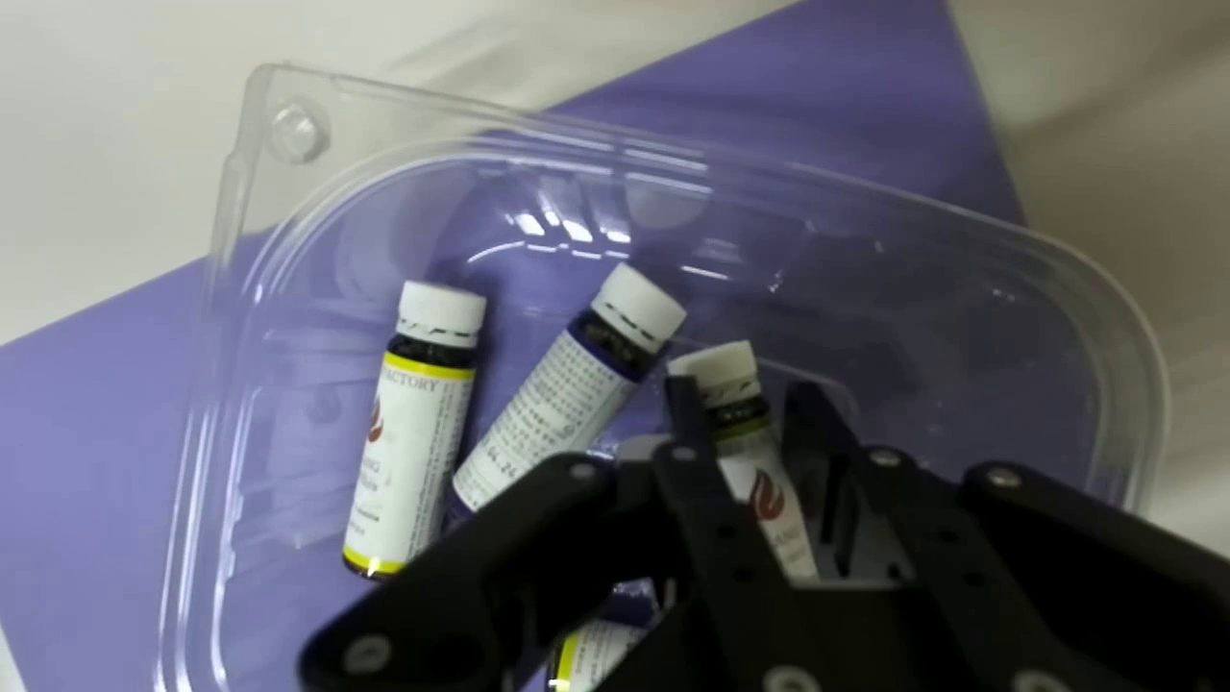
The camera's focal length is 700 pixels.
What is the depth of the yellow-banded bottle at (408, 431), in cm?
18.1
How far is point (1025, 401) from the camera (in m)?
0.18
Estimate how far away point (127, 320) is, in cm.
21.4
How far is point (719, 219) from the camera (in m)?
0.19
